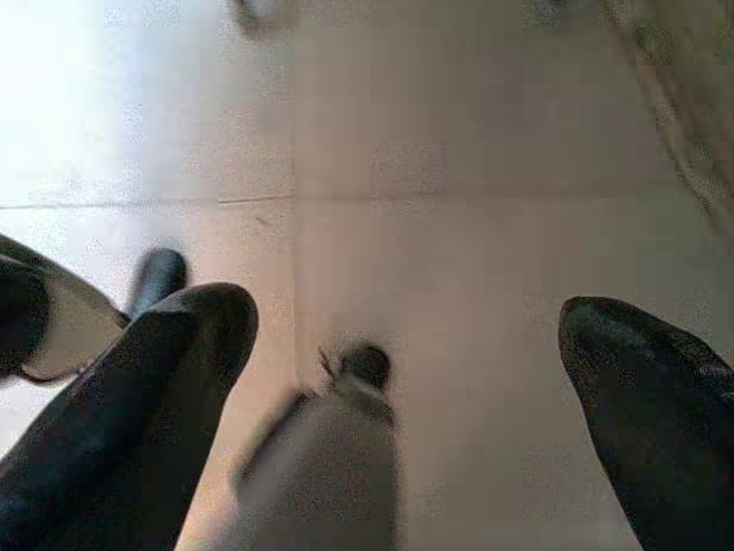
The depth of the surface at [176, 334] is 7.1 cm.
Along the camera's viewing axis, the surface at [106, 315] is 36.5 cm out.
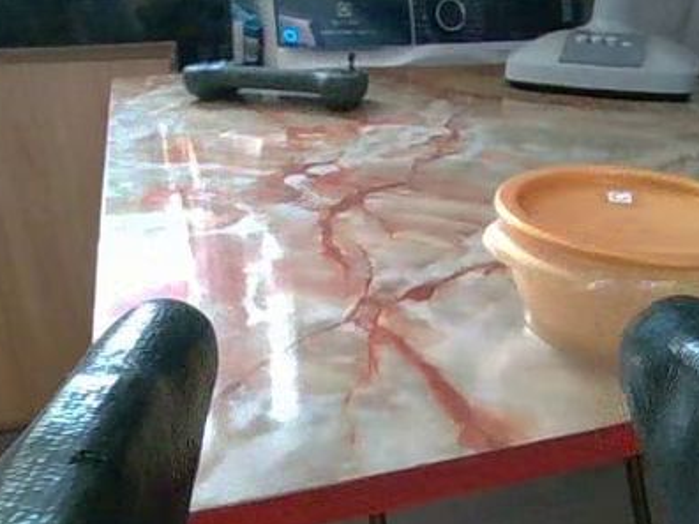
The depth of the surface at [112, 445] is 6.9 cm.
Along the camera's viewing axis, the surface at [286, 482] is 24.4 cm out.
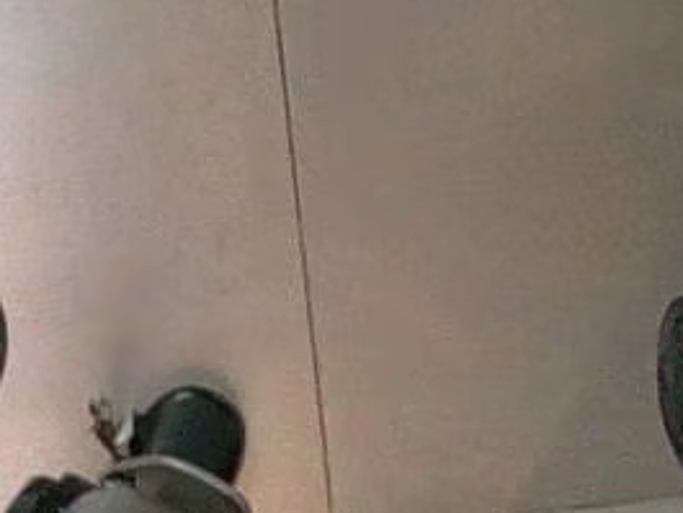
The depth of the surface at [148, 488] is 36.9 cm.
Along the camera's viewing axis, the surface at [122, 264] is 62.3 cm out.
